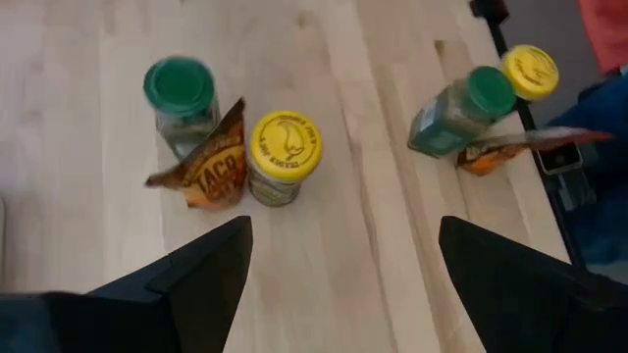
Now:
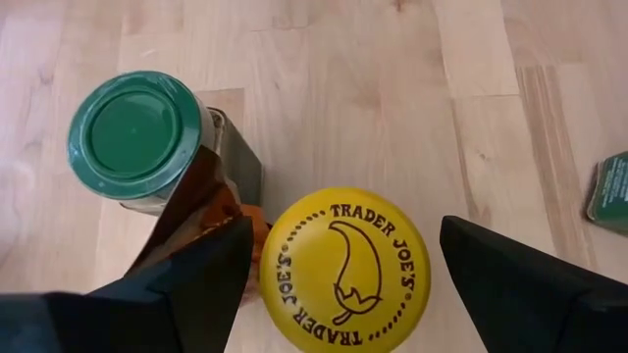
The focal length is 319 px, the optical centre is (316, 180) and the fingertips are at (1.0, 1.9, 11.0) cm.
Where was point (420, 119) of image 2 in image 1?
[318, 94]
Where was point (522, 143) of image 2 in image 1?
[376, 108]
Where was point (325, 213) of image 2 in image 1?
[276, 119]
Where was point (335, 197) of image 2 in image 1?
[279, 113]
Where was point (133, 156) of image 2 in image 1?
[181, 95]
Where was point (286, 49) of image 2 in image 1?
[229, 49]
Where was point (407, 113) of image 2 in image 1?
[311, 91]
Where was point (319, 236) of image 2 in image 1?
[275, 127]
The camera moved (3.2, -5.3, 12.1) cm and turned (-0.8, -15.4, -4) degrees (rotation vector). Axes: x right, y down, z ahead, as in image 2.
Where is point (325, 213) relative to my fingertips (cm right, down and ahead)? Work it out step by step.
In image 1: (276, 119)
Lens distortion: small
Without the rotation = (276, 119) rotated by (0.8, 15.4, 4) degrees = (367, 114)
Shift in y = 114 − 213 = -99 px
Pixels from centre = 114 − 180 = -66 px
Depth = (focal length × move down − pixels from centre × move ahead) / shift = (319 × (-5.3) − (-66) × 12.1) / (-99) = (-1690.7 − (-798.6)) / (-99) = -892.1 / (-99) = 9.0 cm
Right of the camera = (x − centre x) × depth / focal length = (325 − 316) × 9.0 / 319 = 0.3 cm
Down from the camera = (y − centre y) × depth / focal length = (213 − 180) × 9.0 / 319 = 0.9 cm
Offset = (right, down, depth) − fingertips = (0.3, 0.9, 9.0) − (1.0, 1.9, 11.0) = (-0.7, -1.0, -2.0) cm
Between the fingers? maybe
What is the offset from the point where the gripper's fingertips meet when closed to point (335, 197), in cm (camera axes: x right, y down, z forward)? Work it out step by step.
In image 1: (279, 113)
Lens distortion: small
Without the rotation = (279, 113) rotated by (0.8, 15.4, 4) degrees = (370, 108)
Shift in y = 108 − 197 = -89 px
Pixels from centre = 108 − 180 = -72 px
Depth = (focal length × move down − pixels from centre × move ahead) / shift = (319 × (-5.3) − (-72) × 12.1) / (-89) = (-1690.7 − (-871.2)) / (-89) = -819.5 / (-89) = 9.2 cm
Right of the camera = (x − centre x) × depth / focal length = (335 − 316) × 9.2 / 319 = 0.5 cm
Down from the camera = (y − centre y) × depth / focal length = (197 − 180) × 9.2 / 319 = 0.5 cm
Offset = (right, down, depth) − fingertips = (0.5, 0.5, 9.2) − (1.0, 1.9, 11.0) = (-0.5, -1.4, -1.8) cm
Between the fingers? no
